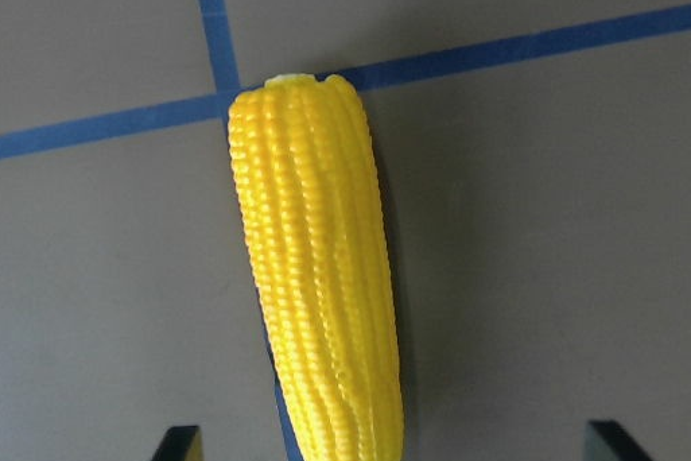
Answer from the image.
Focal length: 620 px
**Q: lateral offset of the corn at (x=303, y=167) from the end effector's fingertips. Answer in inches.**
Left by 1.0 inches.

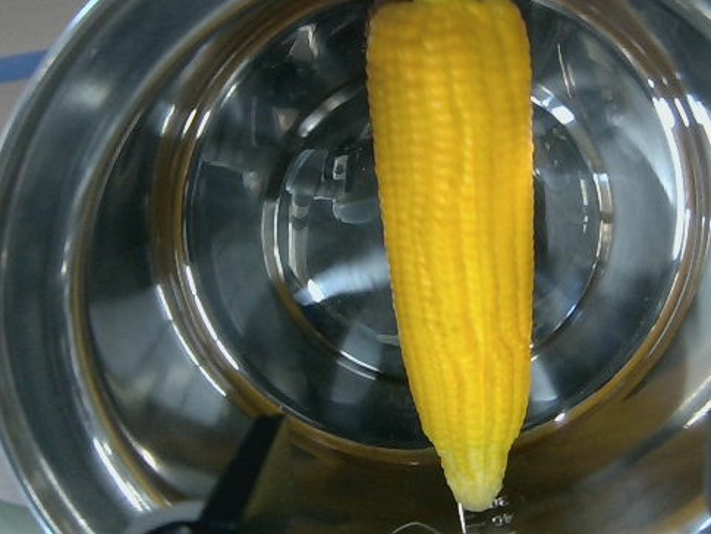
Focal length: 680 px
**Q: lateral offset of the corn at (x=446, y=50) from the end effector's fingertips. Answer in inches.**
Left by 0.4 inches.

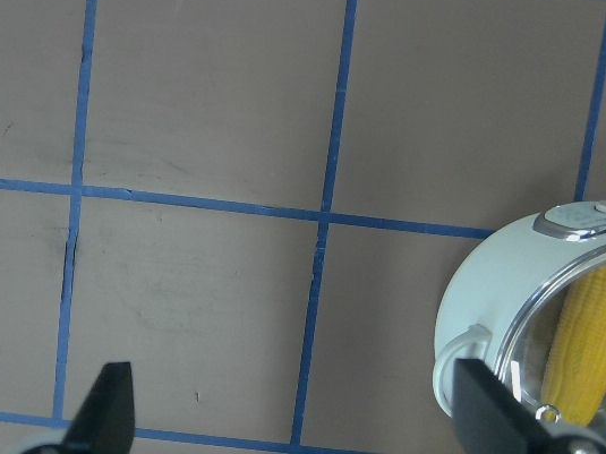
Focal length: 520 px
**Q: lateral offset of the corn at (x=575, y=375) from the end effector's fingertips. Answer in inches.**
Right by 10.2 inches.

